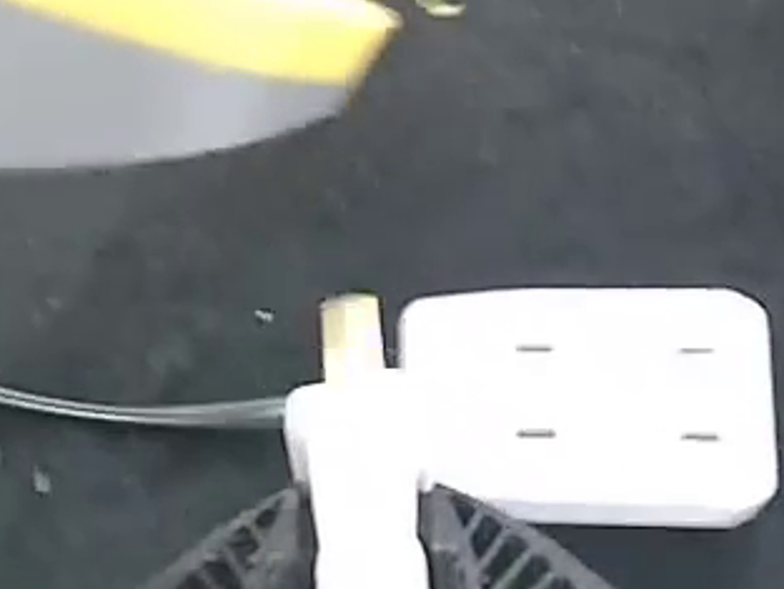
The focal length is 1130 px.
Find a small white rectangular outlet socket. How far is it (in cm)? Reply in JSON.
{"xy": [592, 407], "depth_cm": 14.8}
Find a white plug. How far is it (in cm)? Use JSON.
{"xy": [351, 424], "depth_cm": 11.8}
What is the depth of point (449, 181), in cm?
17.8
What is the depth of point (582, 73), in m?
0.184
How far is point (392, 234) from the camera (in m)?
0.176
